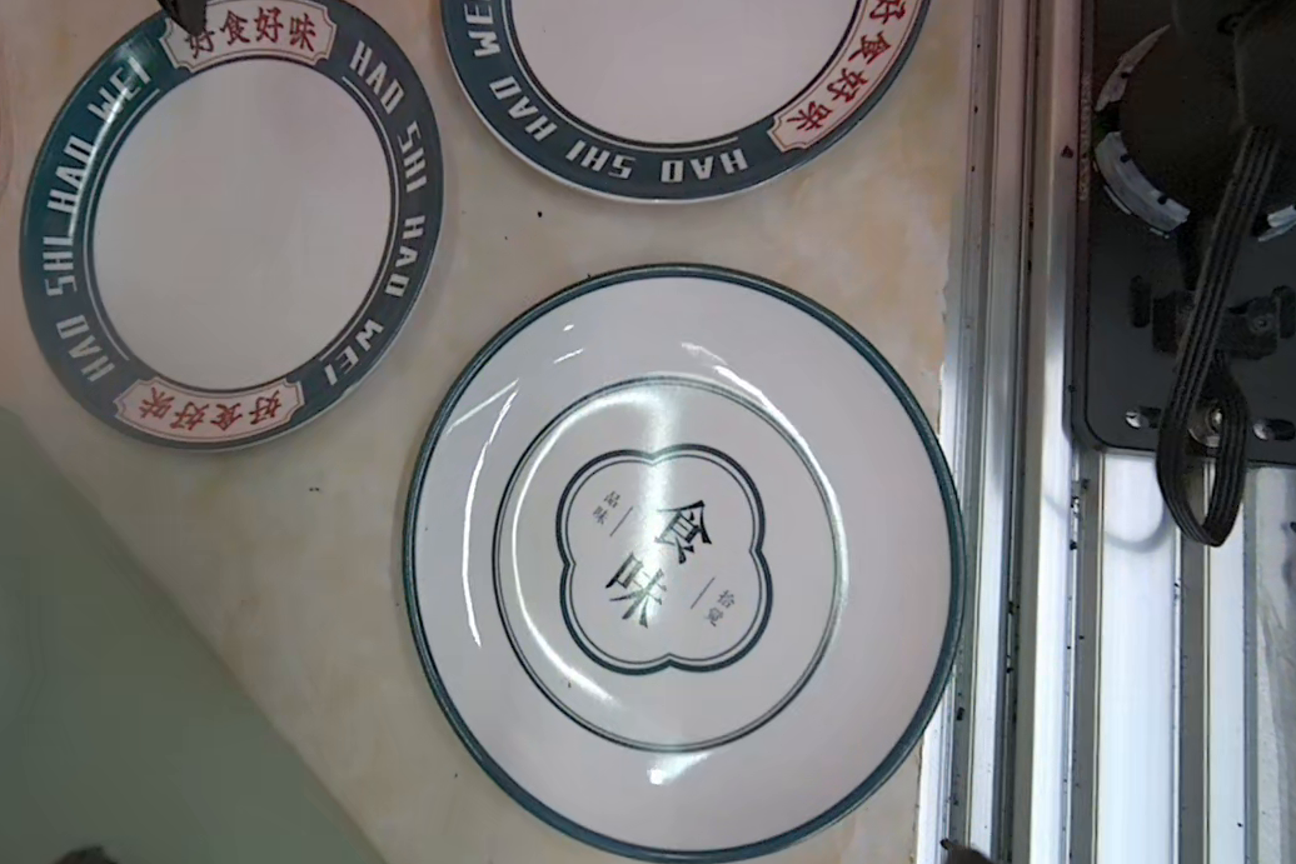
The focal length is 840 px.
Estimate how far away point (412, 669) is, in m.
0.304
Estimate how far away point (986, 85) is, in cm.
30.2
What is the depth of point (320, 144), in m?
0.348
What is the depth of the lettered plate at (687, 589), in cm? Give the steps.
Physical size: about 18.0 cm
Opposite edges: (404, 563), (960, 563)
Size in pixels = 960 - 404 = 556 px
Depth = focal length * physical size / size in pixels = 840 * 18.0 / 556 = 27.2 cm
